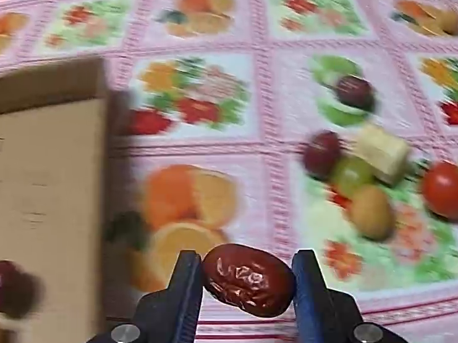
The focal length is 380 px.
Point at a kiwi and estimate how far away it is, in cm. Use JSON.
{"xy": [373, 211], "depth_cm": 19.7}
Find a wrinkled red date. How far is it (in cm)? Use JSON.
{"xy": [248, 281], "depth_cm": 11.1}
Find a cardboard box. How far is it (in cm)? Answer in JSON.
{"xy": [5, 185], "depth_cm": 22.9}
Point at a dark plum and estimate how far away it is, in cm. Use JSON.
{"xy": [2, 284], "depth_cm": 16.1}
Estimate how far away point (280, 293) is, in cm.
11.0
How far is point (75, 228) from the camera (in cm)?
20.9
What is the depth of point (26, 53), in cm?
34.2
